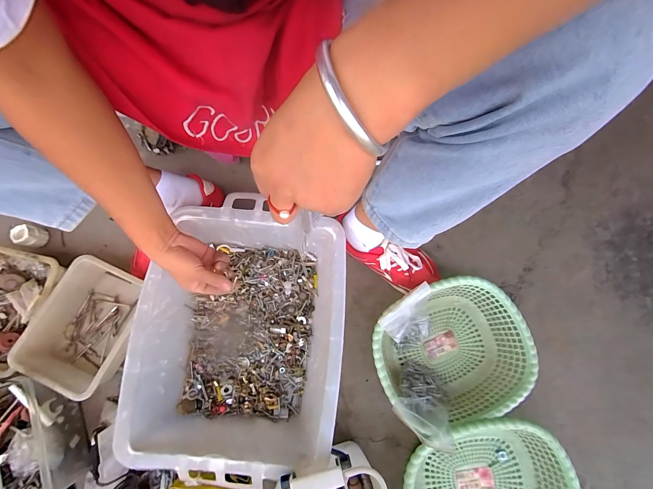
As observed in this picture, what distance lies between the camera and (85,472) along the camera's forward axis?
50.1cm

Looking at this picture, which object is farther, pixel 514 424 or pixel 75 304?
pixel 75 304

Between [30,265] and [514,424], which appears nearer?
[514,424]

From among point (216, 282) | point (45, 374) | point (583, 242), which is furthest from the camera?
point (583, 242)

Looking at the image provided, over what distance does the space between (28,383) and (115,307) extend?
0.158m

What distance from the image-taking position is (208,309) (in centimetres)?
56.0

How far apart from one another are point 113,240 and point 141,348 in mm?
264

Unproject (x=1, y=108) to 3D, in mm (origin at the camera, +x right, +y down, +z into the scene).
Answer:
(-300, -125, 267)

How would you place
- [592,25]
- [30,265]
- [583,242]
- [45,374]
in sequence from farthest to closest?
1. [583,242]
2. [30,265]
3. [45,374]
4. [592,25]

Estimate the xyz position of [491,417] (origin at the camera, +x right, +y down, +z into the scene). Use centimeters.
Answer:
(26.7, 28.1, 46.8)

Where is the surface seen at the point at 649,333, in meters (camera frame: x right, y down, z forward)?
(0.615, 0.170, 0.550)

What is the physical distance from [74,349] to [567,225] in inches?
40.65

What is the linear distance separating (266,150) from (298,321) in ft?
1.417

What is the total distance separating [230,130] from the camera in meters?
0.488

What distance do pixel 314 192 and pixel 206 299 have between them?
0.460m

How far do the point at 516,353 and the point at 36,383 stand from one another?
0.818 metres

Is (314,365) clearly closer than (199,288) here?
No

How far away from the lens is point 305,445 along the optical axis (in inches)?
18.74

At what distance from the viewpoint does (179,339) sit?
0.526 metres

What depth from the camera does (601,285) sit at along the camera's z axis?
0.599 meters

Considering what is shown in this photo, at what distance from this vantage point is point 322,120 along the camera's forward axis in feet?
0.500

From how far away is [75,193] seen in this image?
40.5 centimetres

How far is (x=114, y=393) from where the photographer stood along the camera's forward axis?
0.541 meters
